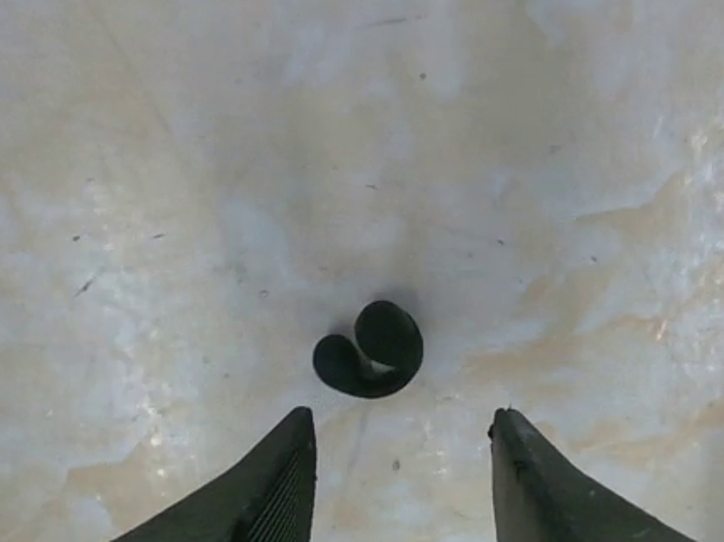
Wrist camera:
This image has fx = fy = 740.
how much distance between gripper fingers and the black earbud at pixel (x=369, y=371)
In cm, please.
3.4 cm

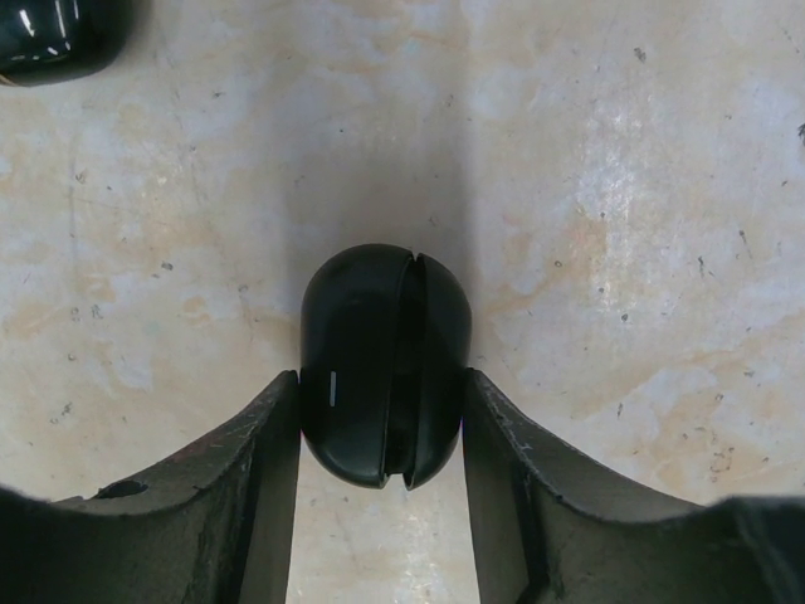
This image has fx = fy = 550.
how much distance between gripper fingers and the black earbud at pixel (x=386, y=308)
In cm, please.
3.0 cm

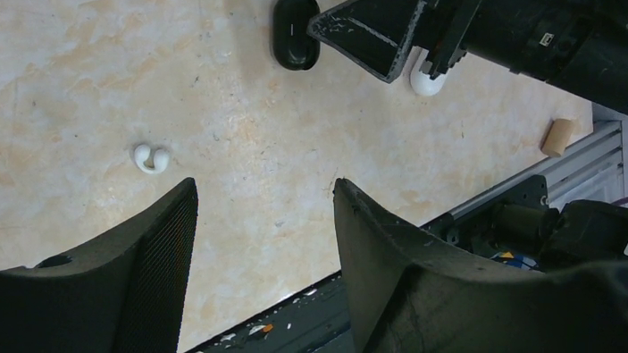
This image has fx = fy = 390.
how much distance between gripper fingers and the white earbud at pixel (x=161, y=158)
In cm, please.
18.0 cm

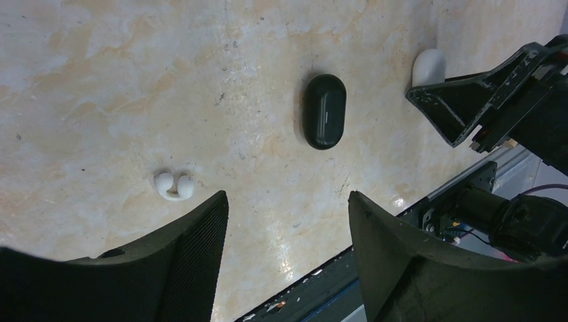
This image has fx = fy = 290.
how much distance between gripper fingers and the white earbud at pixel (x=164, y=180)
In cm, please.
10.7 cm

